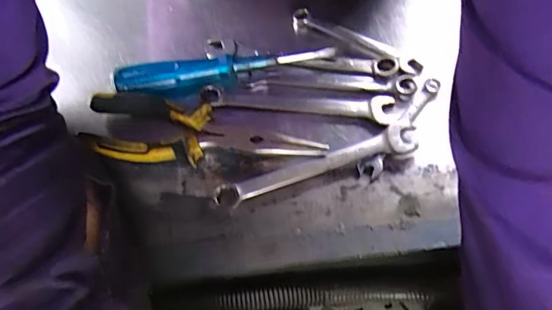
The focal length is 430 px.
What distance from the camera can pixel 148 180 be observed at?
353mm

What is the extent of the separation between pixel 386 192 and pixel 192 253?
15.7 centimetres

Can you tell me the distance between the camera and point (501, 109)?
0.601 feet

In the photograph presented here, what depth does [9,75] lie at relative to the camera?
10.90 inches

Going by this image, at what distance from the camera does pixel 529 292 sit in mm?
214

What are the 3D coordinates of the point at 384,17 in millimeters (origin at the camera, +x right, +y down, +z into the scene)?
(105, -133, 414)

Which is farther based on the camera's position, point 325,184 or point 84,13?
point 84,13

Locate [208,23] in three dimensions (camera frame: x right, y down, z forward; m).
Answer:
(-0.066, -0.128, 0.420)

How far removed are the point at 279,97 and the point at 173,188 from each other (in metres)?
0.121

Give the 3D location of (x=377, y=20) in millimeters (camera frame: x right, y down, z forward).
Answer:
(97, -129, 413)

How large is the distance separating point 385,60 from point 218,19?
167 millimetres

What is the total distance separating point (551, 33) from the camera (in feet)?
0.521

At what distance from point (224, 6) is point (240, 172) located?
0.602 feet

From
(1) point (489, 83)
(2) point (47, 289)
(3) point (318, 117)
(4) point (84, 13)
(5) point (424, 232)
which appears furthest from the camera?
(4) point (84, 13)

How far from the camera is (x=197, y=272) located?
1.049 ft

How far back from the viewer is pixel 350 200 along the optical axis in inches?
13.28

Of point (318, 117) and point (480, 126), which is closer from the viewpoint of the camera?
point (480, 126)

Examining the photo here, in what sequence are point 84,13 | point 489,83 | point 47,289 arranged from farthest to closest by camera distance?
point 84,13 → point 47,289 → point 489,83

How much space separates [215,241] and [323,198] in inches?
3.54

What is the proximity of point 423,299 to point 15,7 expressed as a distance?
369mm

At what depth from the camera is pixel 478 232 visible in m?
0.235

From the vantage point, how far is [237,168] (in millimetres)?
353

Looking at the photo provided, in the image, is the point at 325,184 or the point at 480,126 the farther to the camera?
the point at 325,184
